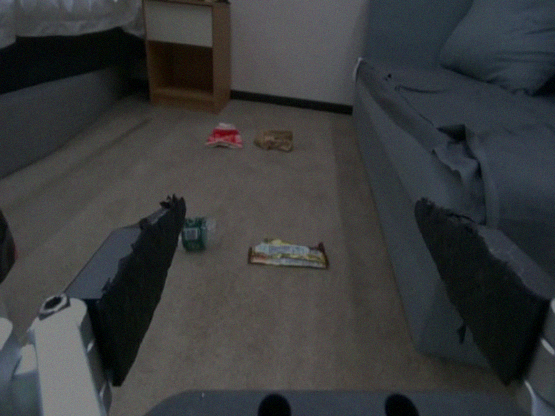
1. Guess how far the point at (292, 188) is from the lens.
104.2 cm
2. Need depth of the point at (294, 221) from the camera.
88.3 cm
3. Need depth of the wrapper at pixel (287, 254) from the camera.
76.0 cm
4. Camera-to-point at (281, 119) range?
166.6 cm
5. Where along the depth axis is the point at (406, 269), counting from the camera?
63.5 cm
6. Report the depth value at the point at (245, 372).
50.9 cm
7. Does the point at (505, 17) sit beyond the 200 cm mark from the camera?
no
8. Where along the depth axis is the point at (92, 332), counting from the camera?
6.6 cm
